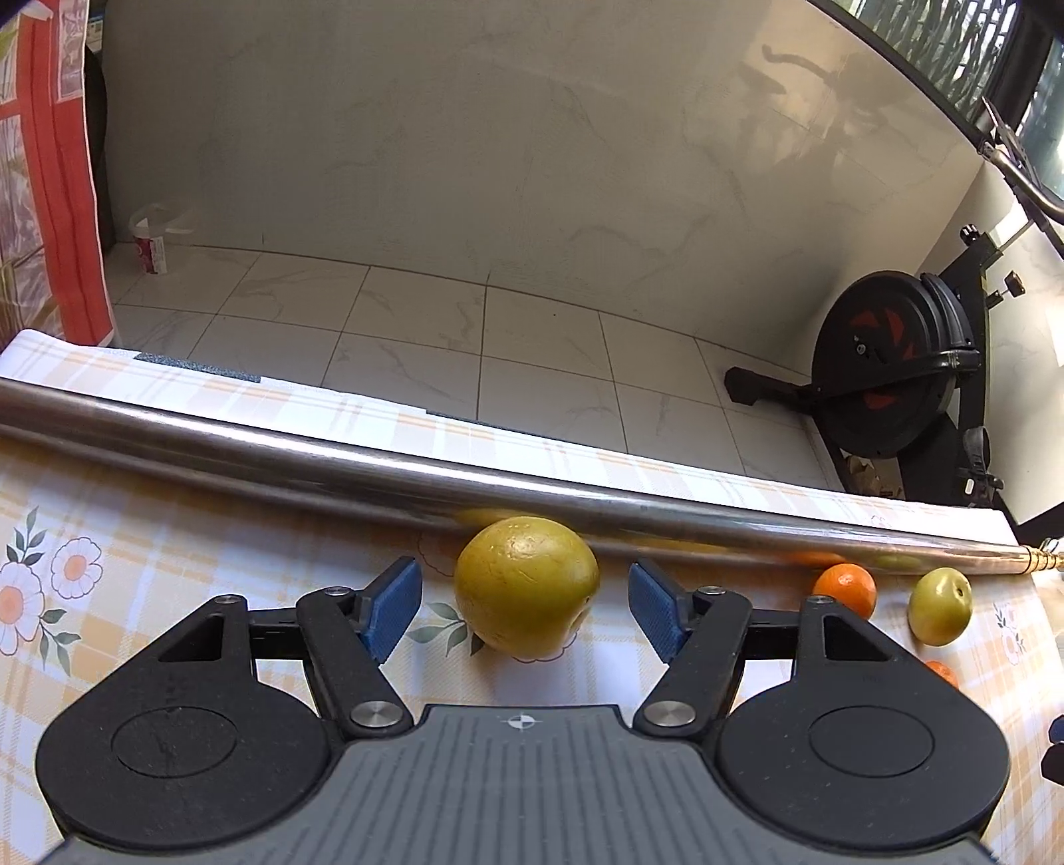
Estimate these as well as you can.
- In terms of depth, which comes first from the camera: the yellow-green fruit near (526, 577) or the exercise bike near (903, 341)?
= yellow-green fruit
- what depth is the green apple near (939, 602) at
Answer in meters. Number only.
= 0.205
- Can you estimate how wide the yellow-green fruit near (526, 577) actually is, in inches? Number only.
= 1.7
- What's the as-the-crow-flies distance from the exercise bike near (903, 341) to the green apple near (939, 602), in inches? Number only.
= 38.4
